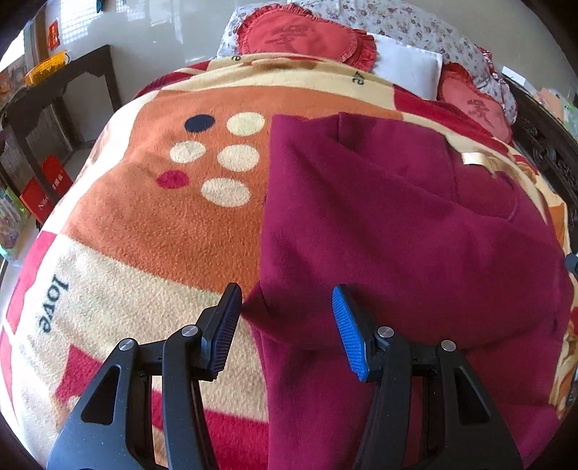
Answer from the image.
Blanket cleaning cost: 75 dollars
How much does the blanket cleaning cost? It costs 75 dollars.
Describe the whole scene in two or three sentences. A maroon garment lies partly folded on a colourful patterned cover, with two dark gripper fingers reaching in from the bottom of the view. Red and pale patterned fabrics are piled at the far end. A piece of dark furniture stands on the left.
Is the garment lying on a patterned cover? Yes, it is lying on a patterned cover.
the depth at the dark maroon fleece garment at [397, 224]? Round it. Tell me briefly. Roughly 13 centimetres.
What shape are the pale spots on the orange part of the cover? They are round or oval.
For my depth test, please say which of the point at [408, 69] and the patterned fleece blanket at [163, 224] is the farther object. Tell me briefly. the point at [408, 69]
